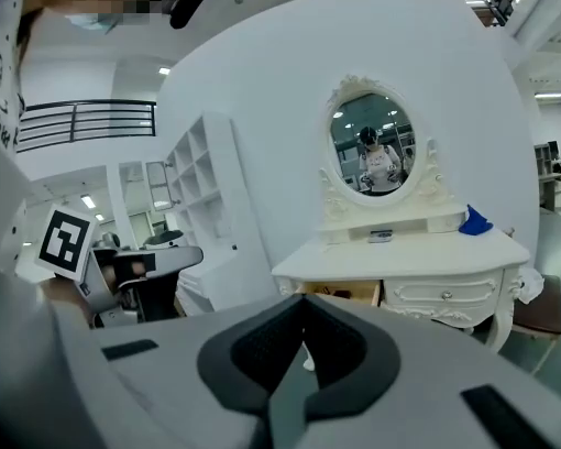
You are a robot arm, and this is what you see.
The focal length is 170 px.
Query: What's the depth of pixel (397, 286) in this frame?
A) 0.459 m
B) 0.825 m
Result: A
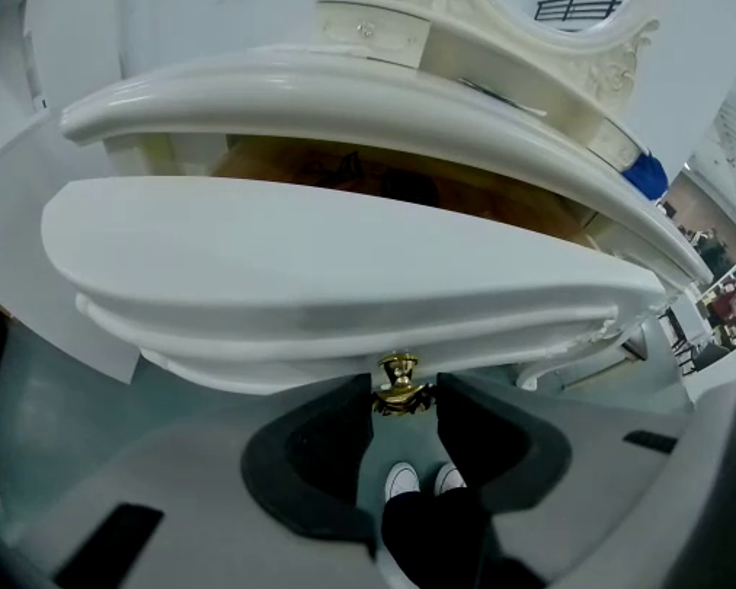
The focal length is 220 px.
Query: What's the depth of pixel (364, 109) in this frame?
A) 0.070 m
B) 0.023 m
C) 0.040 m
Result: A
